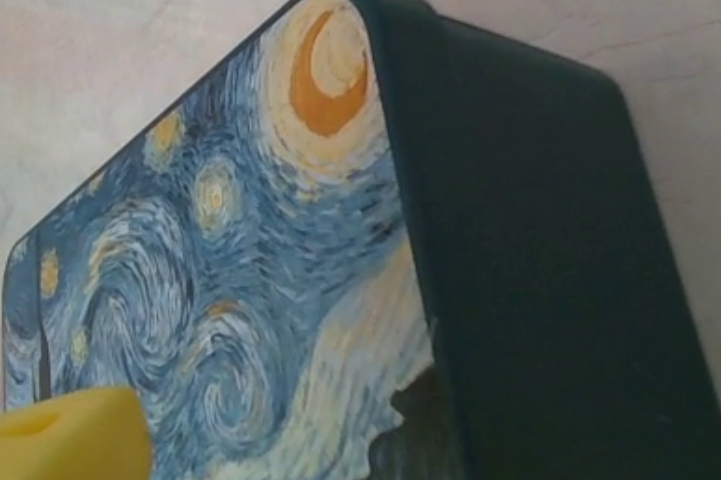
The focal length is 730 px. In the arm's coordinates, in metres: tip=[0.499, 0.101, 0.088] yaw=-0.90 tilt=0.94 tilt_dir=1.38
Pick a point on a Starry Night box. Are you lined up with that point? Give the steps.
Starry Night box: pixel (375, 278)
Going straight down, the gripper lands at: (450, 421)
Offset right in the picture ≈ -0.012 m
Offset up in the picture ≈ 0.019 m
Picture right, in the arm's axes = (cos(yaw), sin(yaw)) = (cos(-0.90), sin(-0.90)) = (0.622, -0.783)
Picture up, in the arm's axes = (-sin(yaw), cos(yaw)) = (0.783, 0.622)
Move = offset right × picture right + offset up × picture up = -0.012 × (0.622, -0.783) + 0.019 × (0.783, 0.622) = (0.007, 0.021) m
Goal = tip + move = (0.499, 0.101) + (0.007, 0.021) = (0.506, 0.122) m
Distance to move = √(0.007² + 0.021²) = 0.022 m
Lined up (within 0.02 m)? 0.022 ≥ 0.02, so no
